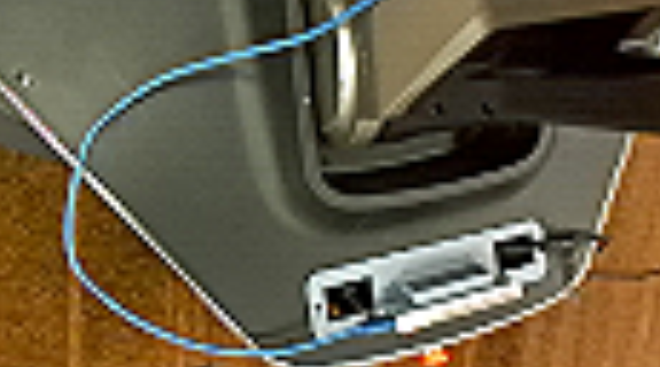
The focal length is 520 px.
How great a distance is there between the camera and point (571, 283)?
1.606ft

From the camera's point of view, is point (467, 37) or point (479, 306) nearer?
point (467, 37)

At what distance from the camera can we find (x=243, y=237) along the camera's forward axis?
0.376 meters

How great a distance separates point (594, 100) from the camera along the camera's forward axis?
7.67 inches

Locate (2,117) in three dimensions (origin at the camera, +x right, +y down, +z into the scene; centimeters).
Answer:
(-23.0, -4.6, 34.8)

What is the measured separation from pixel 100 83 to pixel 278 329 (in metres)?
0.222

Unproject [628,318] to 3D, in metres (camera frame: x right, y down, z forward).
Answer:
(0.560, 0.254, 1.033)

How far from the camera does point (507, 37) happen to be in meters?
0.261

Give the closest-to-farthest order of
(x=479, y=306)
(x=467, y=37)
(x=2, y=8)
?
(x=467, y=37) < (x=2, y=8) < (x=479, y=306)

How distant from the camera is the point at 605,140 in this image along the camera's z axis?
0.496 metres

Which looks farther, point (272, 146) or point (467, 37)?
point (272, 146)

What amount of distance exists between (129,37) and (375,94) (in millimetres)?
174

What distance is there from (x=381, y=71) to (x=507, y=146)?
20.9 cm

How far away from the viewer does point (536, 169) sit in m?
0.470

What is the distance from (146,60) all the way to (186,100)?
1.51 inches

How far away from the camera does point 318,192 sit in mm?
366

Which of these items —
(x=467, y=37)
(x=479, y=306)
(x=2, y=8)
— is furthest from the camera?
(x=479, y=306)

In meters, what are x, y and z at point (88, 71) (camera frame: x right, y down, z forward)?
(-0.160, -0.074, 0.332)

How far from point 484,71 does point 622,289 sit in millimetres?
936

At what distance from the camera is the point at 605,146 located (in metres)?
0.496

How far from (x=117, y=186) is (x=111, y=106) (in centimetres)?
5.4

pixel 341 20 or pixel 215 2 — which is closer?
pixel 341 20

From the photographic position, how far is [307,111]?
0.347 meters
